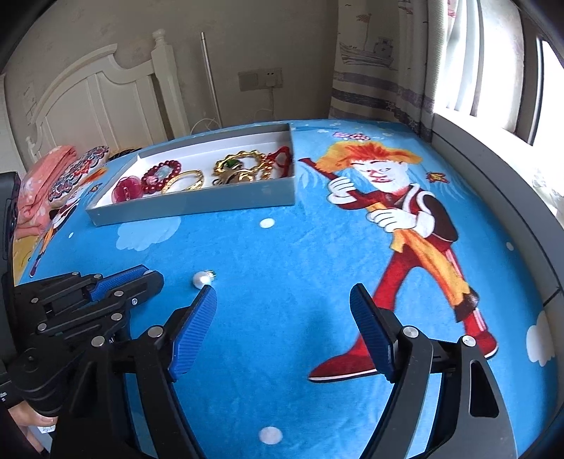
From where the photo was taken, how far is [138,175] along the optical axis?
0.32m

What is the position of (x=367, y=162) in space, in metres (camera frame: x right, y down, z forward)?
(0.114, -0.095, 0.268)

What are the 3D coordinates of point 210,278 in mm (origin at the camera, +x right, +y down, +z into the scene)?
(-55, 34, 156)

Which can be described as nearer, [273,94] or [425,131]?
[425,131]

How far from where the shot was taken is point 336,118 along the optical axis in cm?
57.3

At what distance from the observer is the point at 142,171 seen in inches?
12.91

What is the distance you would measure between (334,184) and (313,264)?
4.39 inches

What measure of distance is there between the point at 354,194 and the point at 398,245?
7.6cm

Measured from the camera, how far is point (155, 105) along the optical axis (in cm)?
72.6

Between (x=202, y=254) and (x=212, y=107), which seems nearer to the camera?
(x=202, y=254)

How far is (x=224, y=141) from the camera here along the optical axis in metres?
0.33

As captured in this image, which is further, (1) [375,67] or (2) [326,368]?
(1) [375,67]

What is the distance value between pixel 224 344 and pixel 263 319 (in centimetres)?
3.2

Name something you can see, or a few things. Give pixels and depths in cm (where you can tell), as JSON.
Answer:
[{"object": "grey tray", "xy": [197, 204], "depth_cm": 21.1}, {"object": "white headboard", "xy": [105, 102]}, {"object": "grey window ledge", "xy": [493, 183]}]

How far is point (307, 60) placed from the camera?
662 mm

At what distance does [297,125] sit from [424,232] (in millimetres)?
315

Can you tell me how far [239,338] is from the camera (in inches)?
5.05

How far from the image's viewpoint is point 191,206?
8.36 inches
